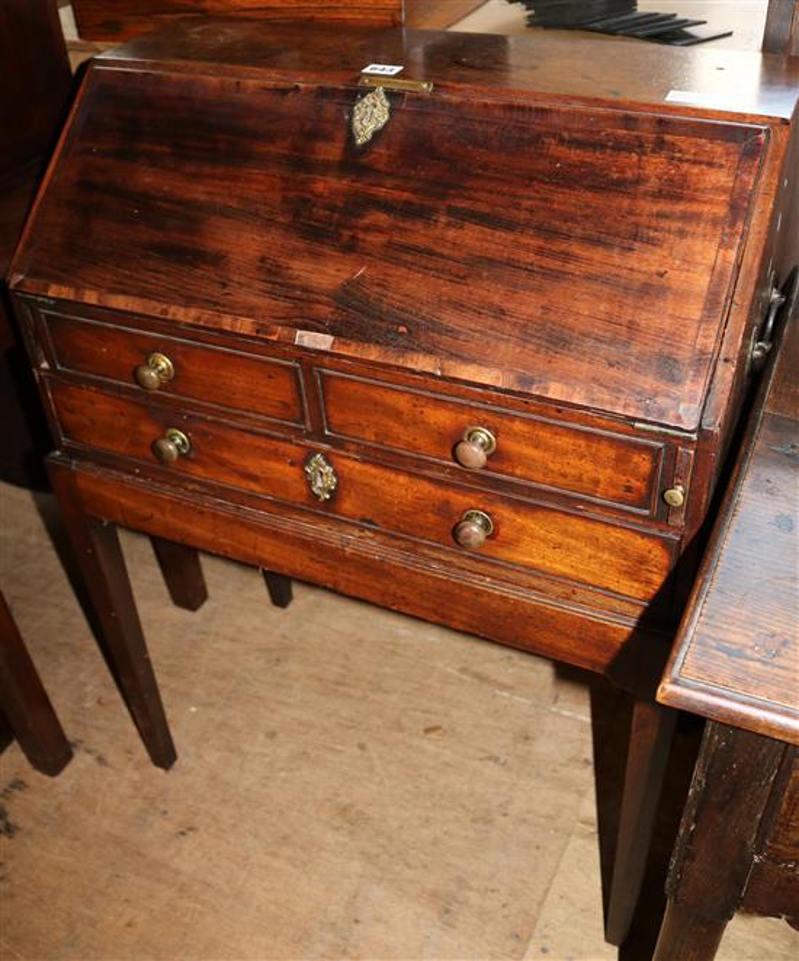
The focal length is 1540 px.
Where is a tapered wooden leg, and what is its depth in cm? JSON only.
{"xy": [115, 614], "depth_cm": 189.4}
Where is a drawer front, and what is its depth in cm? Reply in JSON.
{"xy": [378, 495], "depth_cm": 158.4}
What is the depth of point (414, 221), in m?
1.50
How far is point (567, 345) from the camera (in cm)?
141.6
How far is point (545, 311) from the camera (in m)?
1.43
